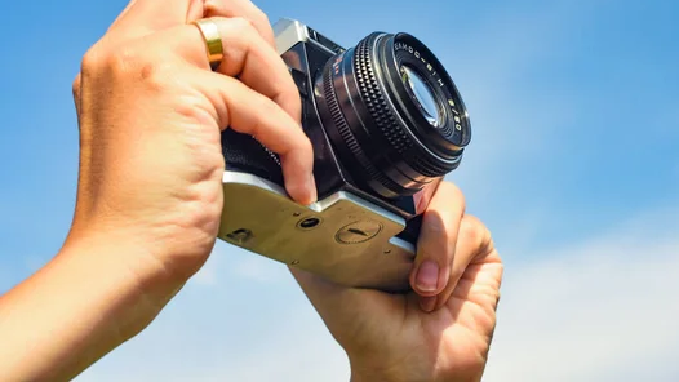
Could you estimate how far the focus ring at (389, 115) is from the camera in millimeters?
472
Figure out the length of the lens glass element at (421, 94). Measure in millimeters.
30
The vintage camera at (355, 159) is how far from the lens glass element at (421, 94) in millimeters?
49
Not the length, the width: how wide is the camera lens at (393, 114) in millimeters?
64
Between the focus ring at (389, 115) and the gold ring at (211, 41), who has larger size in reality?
focus ring
